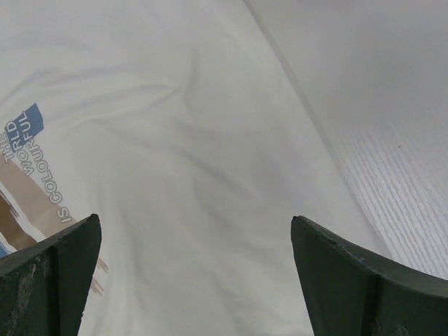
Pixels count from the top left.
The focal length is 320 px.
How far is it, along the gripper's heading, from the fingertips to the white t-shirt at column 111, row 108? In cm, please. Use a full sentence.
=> Ignoring sideways offset, the white t-shirt at column 111, row 108 is ahead of the fingertips along the tool axis by 16 cm.
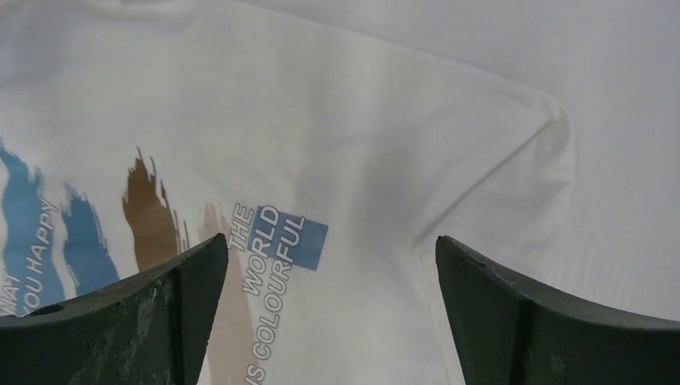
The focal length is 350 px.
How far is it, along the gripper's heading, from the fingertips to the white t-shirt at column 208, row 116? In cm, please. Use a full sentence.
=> Ignoring sideways offset, the white t-shirt at column 208, row 116 is ahead of the fingertips along the tool axis by 11 cm.
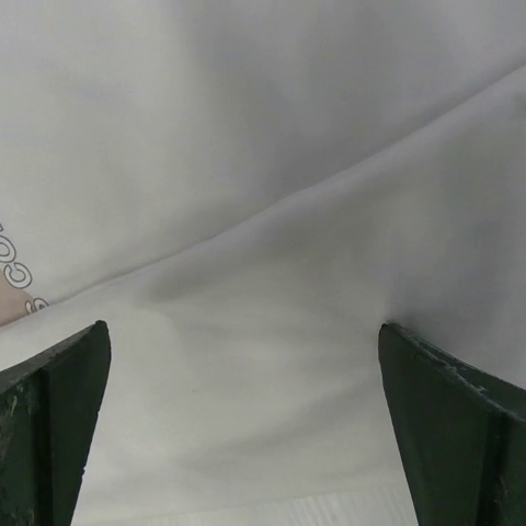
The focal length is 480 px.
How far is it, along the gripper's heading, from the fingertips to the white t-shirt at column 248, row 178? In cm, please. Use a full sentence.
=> Ignoring sideways offset, the white t-shirt at column 248, row 178 is ahead of the fingertips along the tool axis by 4 cm.
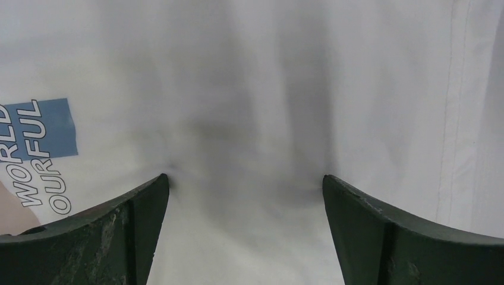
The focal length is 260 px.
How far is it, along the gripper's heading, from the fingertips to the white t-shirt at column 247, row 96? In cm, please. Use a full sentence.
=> Ignoring sideways offset, the white t-shirt at column 247, row 96 is ahead of the fingertips along the tool axis by 3 cm.
